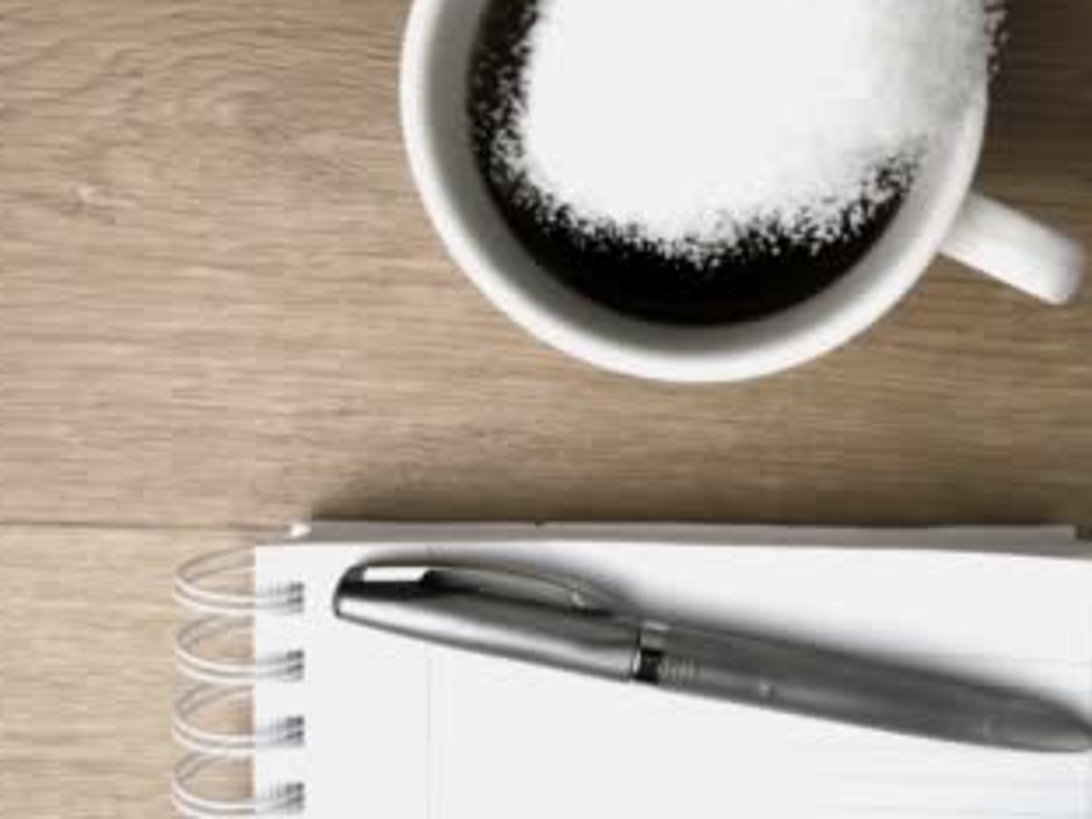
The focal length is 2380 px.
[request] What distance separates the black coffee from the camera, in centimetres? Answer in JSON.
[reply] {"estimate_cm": 39.0}
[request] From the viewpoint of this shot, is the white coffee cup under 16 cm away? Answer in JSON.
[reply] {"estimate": false}
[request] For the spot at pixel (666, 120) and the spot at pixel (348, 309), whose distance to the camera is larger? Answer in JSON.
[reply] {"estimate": "spot at pixel (348, 309)"}
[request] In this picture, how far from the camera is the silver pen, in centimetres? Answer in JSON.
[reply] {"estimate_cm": 41.2}
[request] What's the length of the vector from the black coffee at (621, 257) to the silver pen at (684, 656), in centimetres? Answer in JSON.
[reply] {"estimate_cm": 7.3}
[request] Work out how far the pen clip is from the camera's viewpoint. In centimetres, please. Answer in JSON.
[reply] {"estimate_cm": 41.4}
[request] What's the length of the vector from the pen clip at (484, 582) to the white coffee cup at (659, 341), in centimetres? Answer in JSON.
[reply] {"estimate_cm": 6.9}
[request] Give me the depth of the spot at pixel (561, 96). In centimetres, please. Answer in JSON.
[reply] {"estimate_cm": 37.0}
